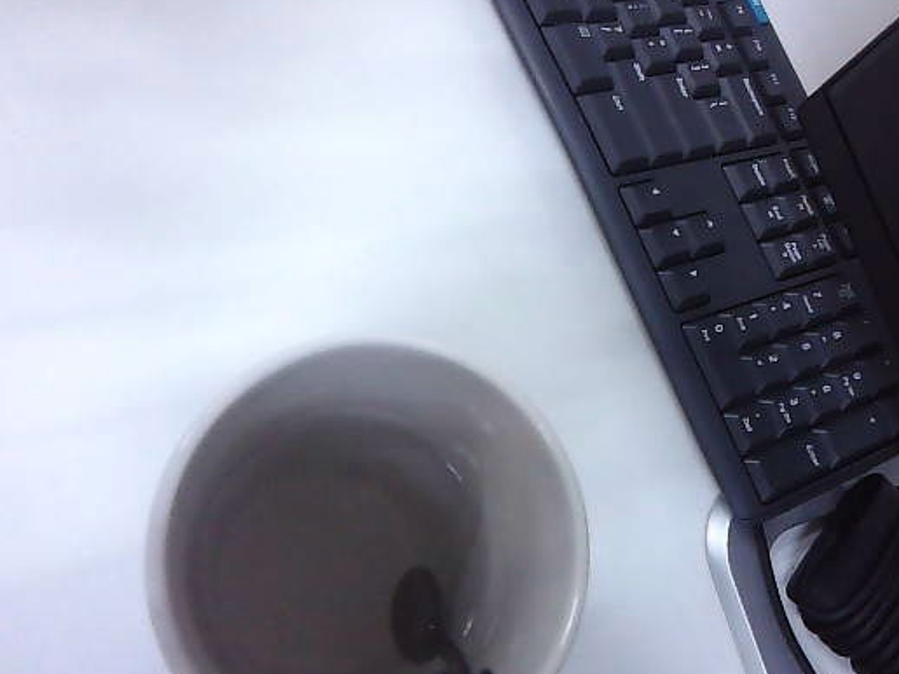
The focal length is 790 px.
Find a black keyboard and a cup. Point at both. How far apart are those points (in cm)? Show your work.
Black keyboard: pixel (655, 56), depth ≈ 35.5 cm
Cup: pixel (372, 461), depth ≈ 21.7 cm
Offset across the image ≈ 19.2 cm
Depth offset = 35.5 - 21.7 = 13.8 cm
Distance = sqrt(offset across the image^2 + depth offset^2) = sqrt(19.2^2 + 13.8^2) = 23.6 cm
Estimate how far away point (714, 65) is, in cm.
37.0
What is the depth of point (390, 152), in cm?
31.9
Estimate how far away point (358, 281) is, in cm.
29.8
